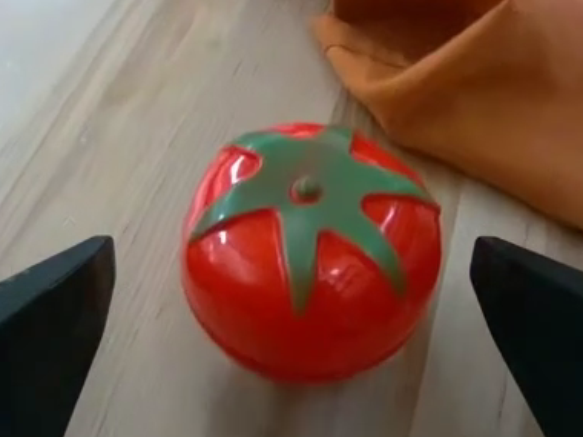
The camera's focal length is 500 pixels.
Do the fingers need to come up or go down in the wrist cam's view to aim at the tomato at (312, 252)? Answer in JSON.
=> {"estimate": "up"}
